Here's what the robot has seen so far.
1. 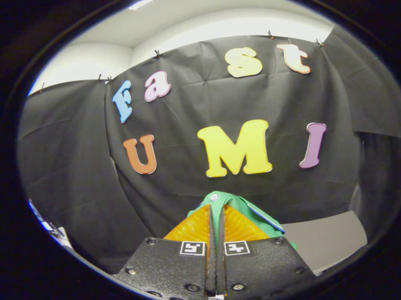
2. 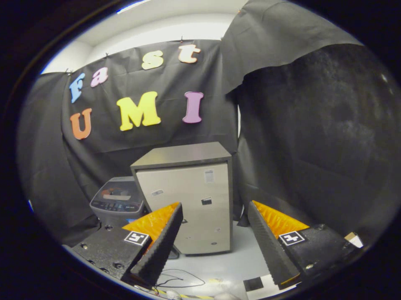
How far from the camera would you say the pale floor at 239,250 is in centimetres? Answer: 75.0 centimetres
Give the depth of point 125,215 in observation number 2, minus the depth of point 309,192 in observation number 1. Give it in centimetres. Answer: -8.1 centimetres
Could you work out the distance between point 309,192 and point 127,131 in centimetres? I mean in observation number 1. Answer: 129.0 centimetres
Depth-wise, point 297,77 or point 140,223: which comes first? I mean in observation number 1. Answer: point 297,77
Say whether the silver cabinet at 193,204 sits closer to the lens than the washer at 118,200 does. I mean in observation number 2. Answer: yep
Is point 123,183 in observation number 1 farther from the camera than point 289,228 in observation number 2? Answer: yep
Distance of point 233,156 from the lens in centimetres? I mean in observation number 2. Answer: 108.4 centimetres
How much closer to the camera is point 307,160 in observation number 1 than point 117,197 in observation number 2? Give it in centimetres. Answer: 8.6 centimetres
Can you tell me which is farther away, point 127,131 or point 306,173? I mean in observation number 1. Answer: point 127,131
